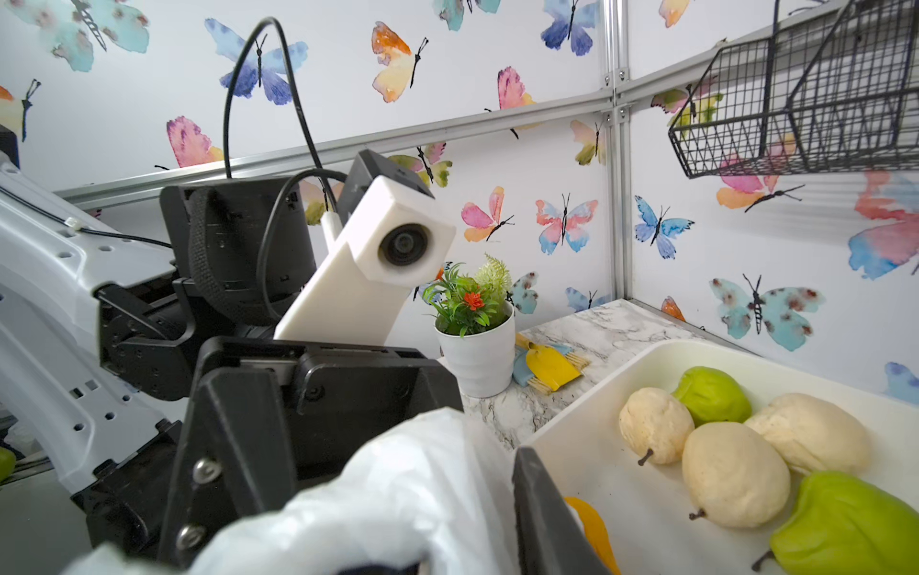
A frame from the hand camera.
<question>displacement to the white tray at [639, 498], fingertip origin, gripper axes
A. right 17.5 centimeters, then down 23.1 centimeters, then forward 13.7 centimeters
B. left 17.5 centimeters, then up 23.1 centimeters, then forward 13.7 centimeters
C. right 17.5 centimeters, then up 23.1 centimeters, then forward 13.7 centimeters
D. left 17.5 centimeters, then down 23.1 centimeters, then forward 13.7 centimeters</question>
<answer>A. right 17.5 centimeters, then down 23.1 centimeters, then forward 13.7 centimeters</answer>
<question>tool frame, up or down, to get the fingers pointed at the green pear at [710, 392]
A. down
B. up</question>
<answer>A. down</answer>
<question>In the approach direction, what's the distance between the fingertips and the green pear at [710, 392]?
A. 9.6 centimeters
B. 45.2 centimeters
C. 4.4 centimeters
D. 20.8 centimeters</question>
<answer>D. 20.8 centimeters</answer>
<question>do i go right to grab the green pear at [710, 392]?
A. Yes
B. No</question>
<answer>A. Yes</answer>
